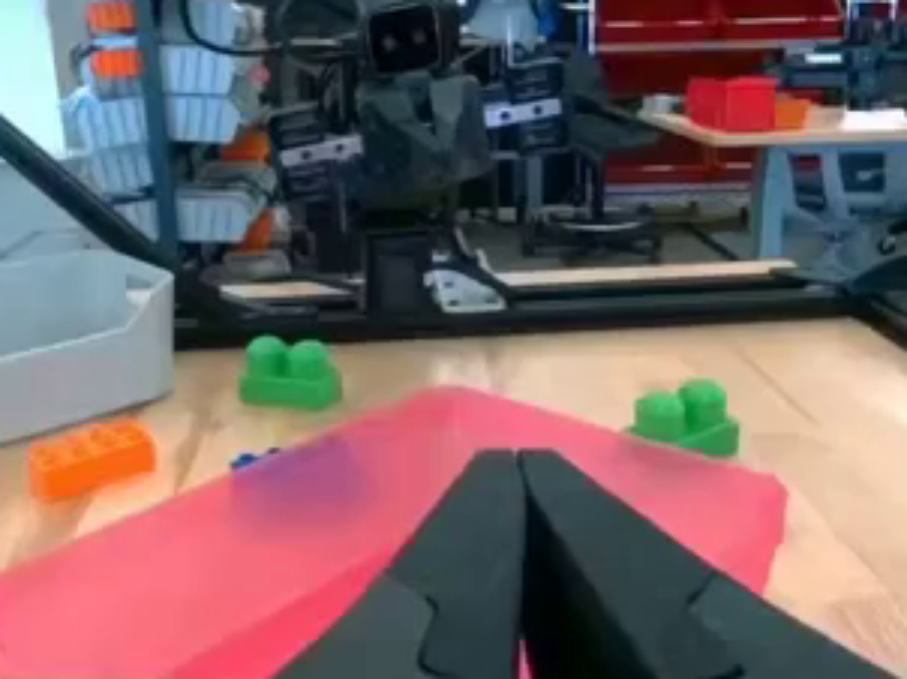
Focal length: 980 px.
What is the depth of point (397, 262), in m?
0.755
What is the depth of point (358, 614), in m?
0.067
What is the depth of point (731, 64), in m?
4.233
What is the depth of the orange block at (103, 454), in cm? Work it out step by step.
Physical size ≈ 6.6 cm
Endpoints: (30, 476), (151, 440)
Apparent size = √((151 − 30)² + (476 − 440)²) = 126 px
Depth = focal length × physical size ÷ apparent size = 980 × 6.6 ÷ 126 = 51.3 cm
